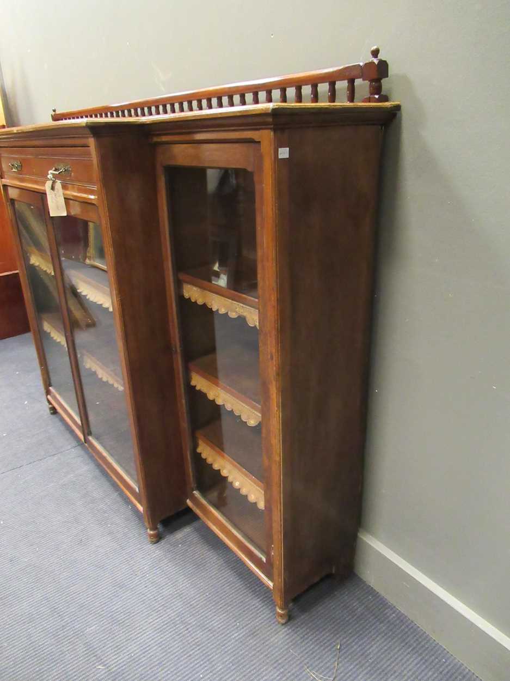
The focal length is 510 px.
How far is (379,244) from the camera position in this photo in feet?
3.57

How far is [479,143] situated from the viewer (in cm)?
86

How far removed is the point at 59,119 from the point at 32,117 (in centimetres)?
64

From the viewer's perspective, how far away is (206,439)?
1.45 metres

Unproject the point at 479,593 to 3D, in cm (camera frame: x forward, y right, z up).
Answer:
(111, 49, -55)

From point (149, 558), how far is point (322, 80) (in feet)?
4.36

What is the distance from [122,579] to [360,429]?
0.80 metres

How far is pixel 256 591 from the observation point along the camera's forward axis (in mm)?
1369

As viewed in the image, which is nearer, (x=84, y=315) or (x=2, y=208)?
(x=84, y=315)

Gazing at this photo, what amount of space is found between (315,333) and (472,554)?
59cm

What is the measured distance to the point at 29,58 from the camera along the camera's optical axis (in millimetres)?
2414

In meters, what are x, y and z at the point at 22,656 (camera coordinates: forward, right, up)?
(1.23, -0.56, -0.76)

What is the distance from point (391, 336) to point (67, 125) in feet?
2.84

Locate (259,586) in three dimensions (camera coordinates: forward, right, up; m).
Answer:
(1.38, 0.01, -0.67)

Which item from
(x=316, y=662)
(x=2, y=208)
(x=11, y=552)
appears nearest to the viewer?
(x=316, y=662)

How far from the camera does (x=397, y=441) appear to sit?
1195 mm

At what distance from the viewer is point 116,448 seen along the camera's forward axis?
166 centimetres

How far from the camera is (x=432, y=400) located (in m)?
1.08

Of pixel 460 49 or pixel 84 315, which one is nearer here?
pixel 460 49

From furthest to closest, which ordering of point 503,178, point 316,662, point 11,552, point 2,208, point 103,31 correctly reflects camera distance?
point 2,208 > point 103,31 > point 11,552 > point 316,662 > point 503,178

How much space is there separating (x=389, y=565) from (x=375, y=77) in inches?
44.4

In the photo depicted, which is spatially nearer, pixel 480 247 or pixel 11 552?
pixel 480 247

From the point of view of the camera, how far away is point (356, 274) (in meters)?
1.06
